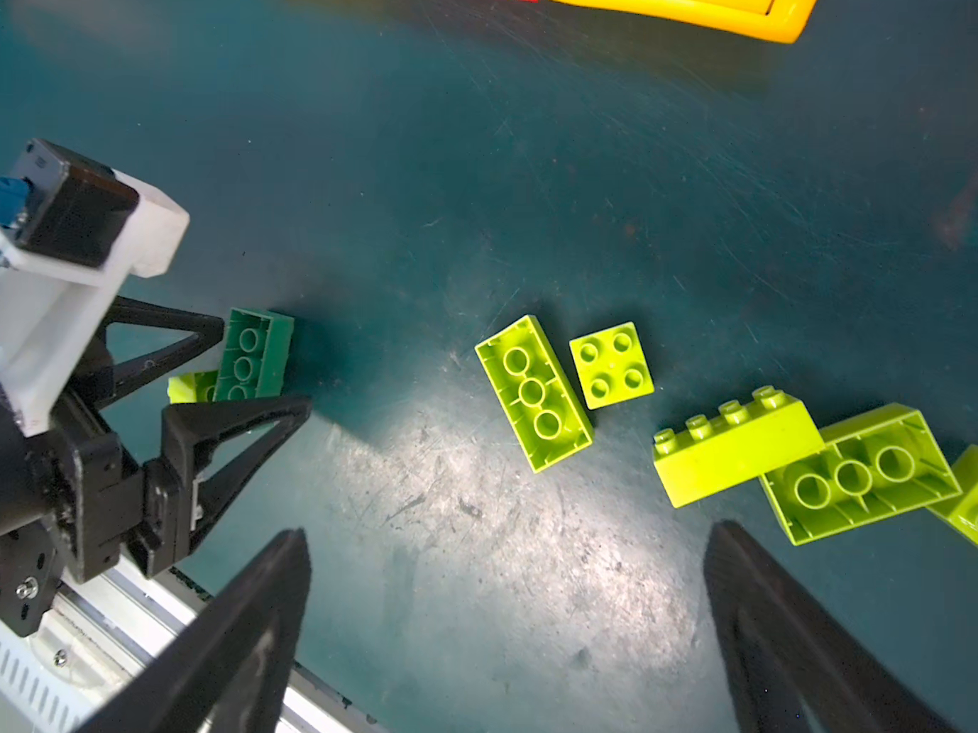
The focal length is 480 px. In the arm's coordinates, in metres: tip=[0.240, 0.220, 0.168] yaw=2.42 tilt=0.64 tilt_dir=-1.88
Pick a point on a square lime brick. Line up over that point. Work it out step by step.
Square lime brick: pixel (610, 359)
Spot straight below the gripper: (580, 450)
Error right in the image: about 0.015 m
Error up in the image: about 0.040 m
Image right, in the arm's axes = (cos(yaw), sin(yaw)) = (cos(2.42), sin(2.42)) = (-0.751, 0.661)
Image up, in the arm's axes = (-sin(yaw), cos(yaw)) = (-0.661, -0.751)
Move = error right * image right + error up * image up = 0.015 * (-0.751, 0.661) + 0.040 * (-0.661, -0.751) = (-0.038, -0.020) m
Goal = tip + move = (0.240, 0.220) + (-0.038, -0.020) = (0.202, 0.200) m
Distance to move = sqrt((-0.038)^2 + (-0.020)^2) = 0.043 m
Lined up before the move (within 0.02 m)? 0.043 >= 0.02, so no
